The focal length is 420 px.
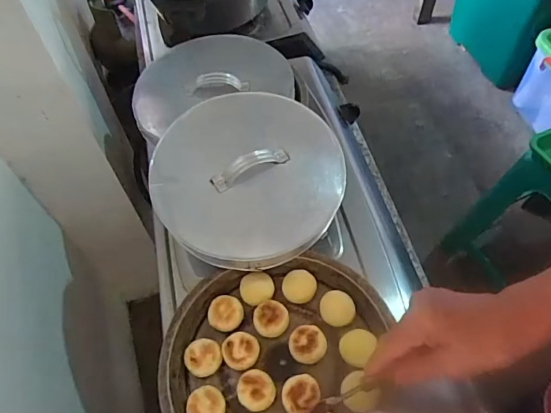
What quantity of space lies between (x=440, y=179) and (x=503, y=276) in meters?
0.329

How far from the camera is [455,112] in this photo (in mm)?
1450

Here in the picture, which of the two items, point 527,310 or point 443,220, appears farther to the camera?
point 443,220

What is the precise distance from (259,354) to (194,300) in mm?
101

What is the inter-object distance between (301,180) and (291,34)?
17.72 inches

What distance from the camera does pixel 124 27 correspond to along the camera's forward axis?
1.473 meters

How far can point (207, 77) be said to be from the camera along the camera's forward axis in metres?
0.661

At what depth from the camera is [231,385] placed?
48.9 cm

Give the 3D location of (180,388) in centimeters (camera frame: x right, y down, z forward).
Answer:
(-10.6, 20.3, 47.4)

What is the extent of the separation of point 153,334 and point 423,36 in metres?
1.467

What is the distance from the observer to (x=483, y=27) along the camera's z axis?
149.7 centimetres

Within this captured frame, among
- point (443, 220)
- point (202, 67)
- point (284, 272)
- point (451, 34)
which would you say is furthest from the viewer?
point (451, 34)

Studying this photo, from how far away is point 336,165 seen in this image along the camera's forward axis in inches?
22.96

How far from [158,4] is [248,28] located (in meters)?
0.182

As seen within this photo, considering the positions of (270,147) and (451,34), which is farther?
(451,34)

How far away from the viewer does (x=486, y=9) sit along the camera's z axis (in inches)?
56.80

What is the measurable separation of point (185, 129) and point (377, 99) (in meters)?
1.059

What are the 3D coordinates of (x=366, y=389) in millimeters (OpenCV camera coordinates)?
(86, 173, 400)

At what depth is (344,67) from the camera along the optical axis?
1.590 meters

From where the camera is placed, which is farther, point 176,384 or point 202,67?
point 202,67

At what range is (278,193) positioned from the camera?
545 mm

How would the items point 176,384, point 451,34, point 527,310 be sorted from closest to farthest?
1. point 527,310
2. point 176,384
3. point 451,34

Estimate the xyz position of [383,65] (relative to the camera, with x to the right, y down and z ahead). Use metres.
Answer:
(0.410, -0.536, 1.614)
